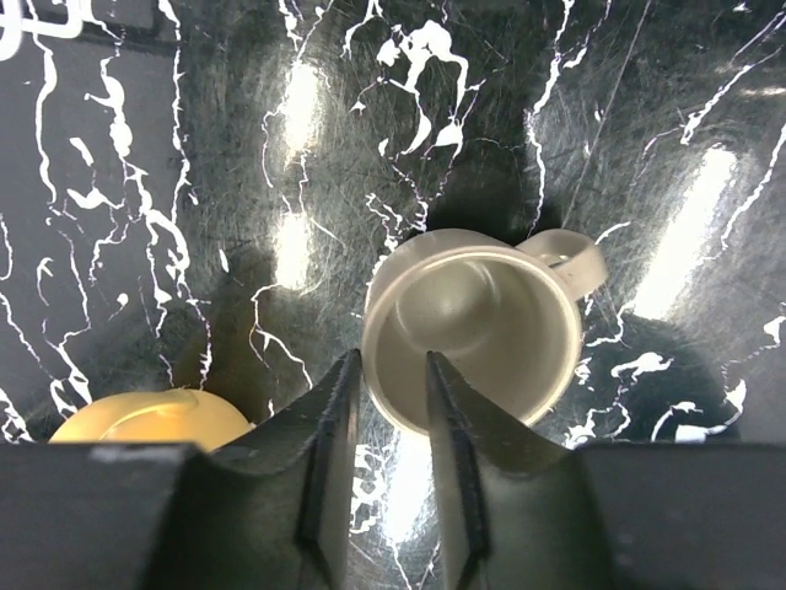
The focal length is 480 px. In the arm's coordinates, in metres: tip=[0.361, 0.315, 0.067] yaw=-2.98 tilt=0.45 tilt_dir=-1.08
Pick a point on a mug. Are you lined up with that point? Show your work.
Mug: pixel (464, 295)
Spot straight below the gripper: (392, 362)
Gap right in the picture ≈ 0.020 m
Gap up in the picture ≈ 0.001 m
Picture right, in the arm's axes = (cos(yaw), sin(yaw)) = (cos(-2.98), sin(-2.98)) = (-0.987, -0.161)
Picture up, in the arm's axes = (-sin(yaw), cos(yaw)) = (0.161, -0.987)
Move = gap right × picture right + gap up × picture up = 0.020 × (-0.987, -0.161) + 0.001 × (0.161, -0.987) = (-0.020, -0.004) m
Goal = tip + move = (0.361, 0.315) + (-0.020, -0.004) = (0.341, 0.311) m
Length of the move = √((-0.020)² + (-0.004)²) = 0.02040 m
Lined up (within 0.02 m)? 0.02040 ≥ 0.02, so no
